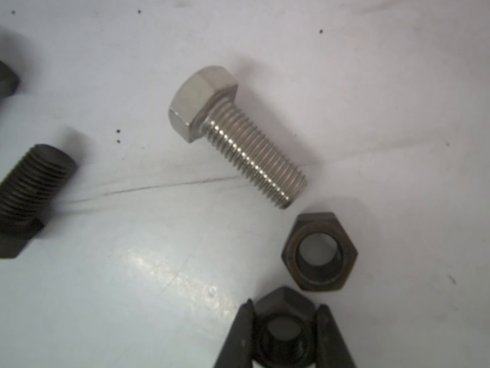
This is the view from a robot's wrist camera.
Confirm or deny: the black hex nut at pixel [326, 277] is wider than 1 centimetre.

yep

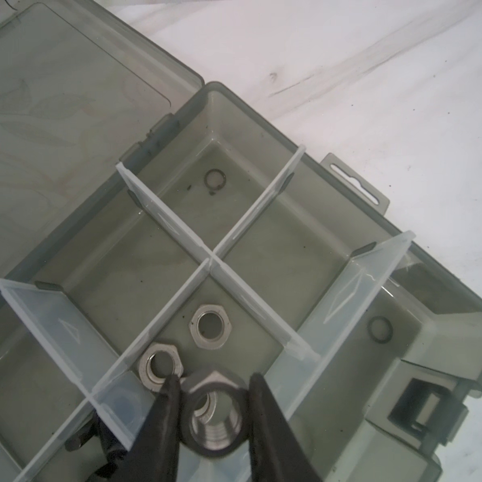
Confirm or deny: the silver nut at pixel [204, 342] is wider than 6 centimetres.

nope

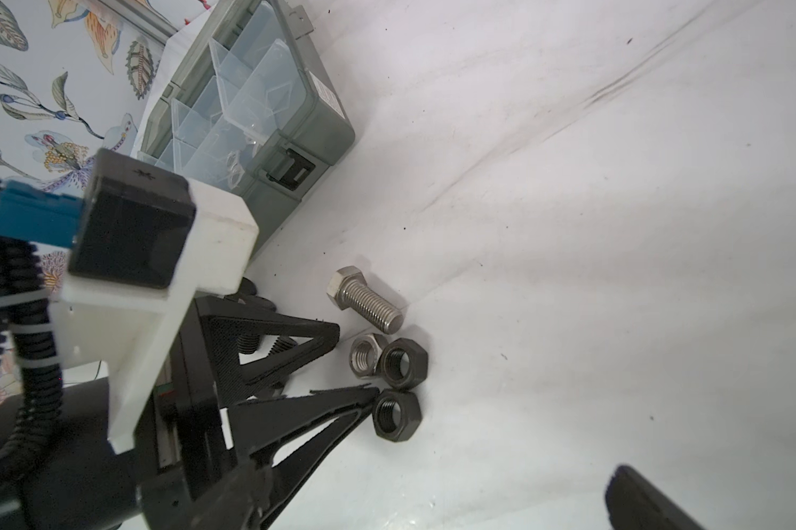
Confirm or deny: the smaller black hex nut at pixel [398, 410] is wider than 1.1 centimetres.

yep

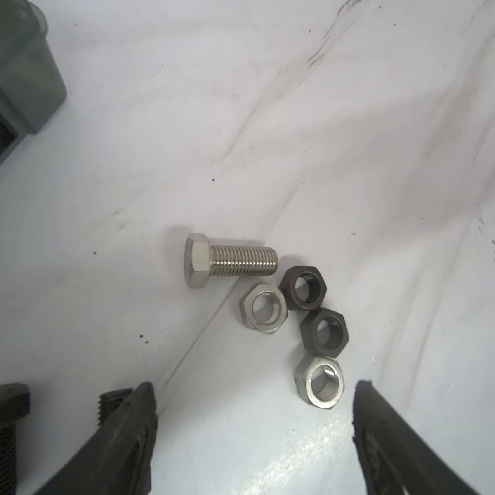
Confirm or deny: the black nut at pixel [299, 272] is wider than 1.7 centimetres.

yep

